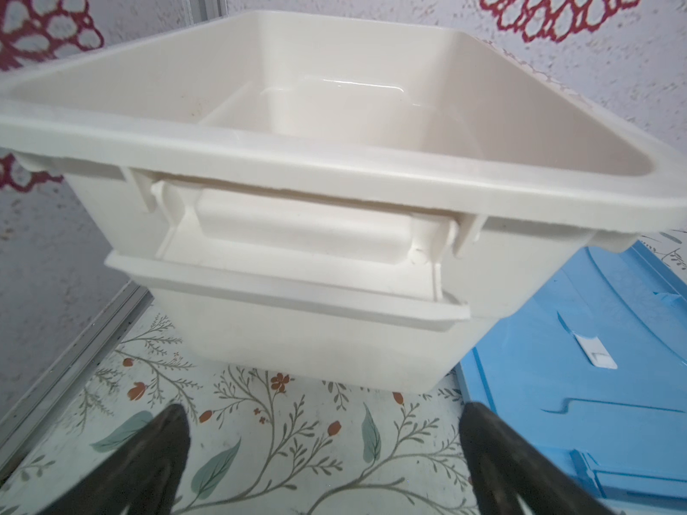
Operator: how far point (97, 475) from the blue lid @ (655, 379)
1: 8 cm
2: 35 cm
3: 22 cm
4: 13 cm
Robot: 2
Operator: Checking: how far is point (43, 472) from my camera right now?
1: 9 cm
2: 16 cm
3: 5 cm
4: 3 cm
Robot: 2
Operator: Compared with point (97, 475), is the blue lid @ (655, 379) closer to the camera?
1: Yes
2: No
Robot: 2
Operator: Using depth, how far is point (633, 266) from point (591, 274)?
1: 6 cm
2: 9 cm
Robot: 1
Operator: What's the range from the camera to point (633, 266)?
1: 7 cm
2: 16 cm
3: 74 cm
4: 34 cm
Robot: 4
Operator: distance from camera to point (301, 182)?
1: 19 cm
2: 5 cm
3: 12 cm
4: 8 cm
Robot: 4
